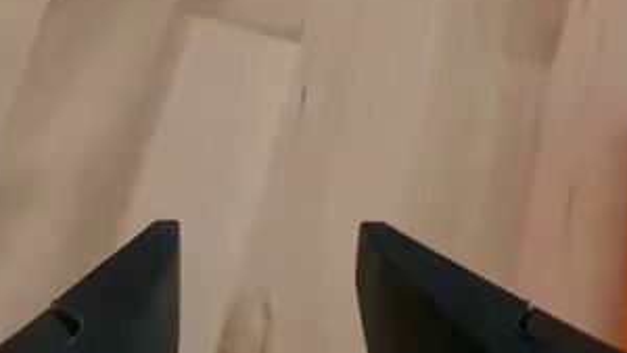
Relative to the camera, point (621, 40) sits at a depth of 0.273 meters.
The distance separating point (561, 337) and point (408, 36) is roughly 0.194 meters.
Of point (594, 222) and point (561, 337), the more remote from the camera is point (594, 222).
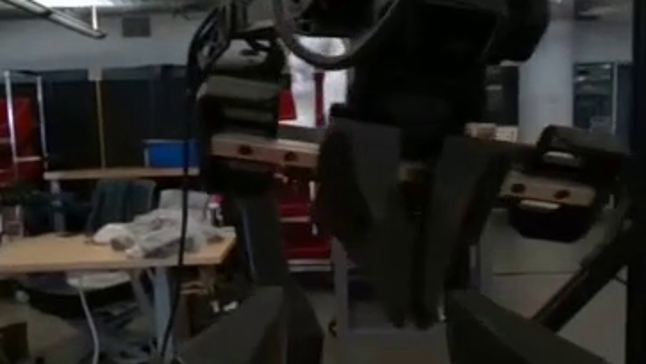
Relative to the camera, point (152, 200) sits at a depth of 3.112 meters.
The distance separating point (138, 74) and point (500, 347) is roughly 4.909 meters.
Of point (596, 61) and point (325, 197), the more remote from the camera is point (596, 61).
